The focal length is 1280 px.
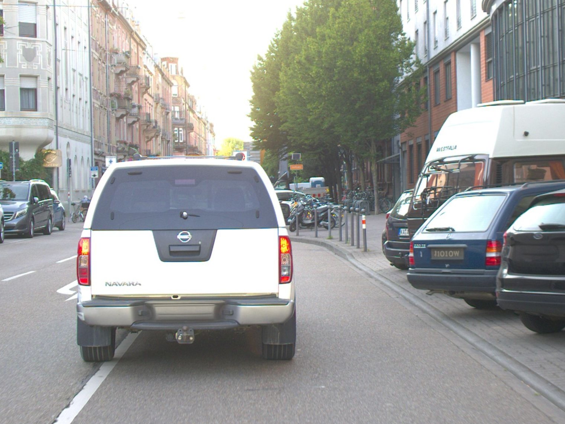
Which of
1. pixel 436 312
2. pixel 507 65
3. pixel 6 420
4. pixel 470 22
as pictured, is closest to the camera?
pixel 6 420

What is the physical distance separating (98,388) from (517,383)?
3.27 meters

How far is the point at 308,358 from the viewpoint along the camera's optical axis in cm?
1139

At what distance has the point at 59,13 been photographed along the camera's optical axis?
215 ft

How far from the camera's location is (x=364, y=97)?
5734 centimetres

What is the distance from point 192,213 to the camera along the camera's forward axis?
9.87 metres

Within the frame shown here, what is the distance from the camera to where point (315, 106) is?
64687 mm

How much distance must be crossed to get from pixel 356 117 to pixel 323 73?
129 inches

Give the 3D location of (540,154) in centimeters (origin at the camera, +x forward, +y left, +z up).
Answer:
(1688, -340, 75)

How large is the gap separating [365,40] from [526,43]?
19984mm

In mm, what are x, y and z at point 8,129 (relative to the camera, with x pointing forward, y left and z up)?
(62564, 13508, 4029)

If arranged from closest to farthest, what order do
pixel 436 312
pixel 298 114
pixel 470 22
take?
pixel 436 312, pixel 470 22, pixel 298 114

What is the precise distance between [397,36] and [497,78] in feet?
34.6

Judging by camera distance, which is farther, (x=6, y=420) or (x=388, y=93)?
(x=388, y=93)

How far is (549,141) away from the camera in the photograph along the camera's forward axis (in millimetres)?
16946

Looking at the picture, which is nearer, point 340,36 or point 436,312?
point 436,312

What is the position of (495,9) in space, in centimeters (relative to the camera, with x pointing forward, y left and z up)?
(4926, -820, 774)

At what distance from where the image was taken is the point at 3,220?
35359 mm

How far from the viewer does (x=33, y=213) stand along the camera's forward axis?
40.3 m

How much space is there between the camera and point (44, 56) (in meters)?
63.3

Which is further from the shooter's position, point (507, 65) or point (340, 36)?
point (340, 36)

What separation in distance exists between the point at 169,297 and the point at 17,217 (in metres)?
31.2

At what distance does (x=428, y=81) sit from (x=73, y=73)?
20348mm
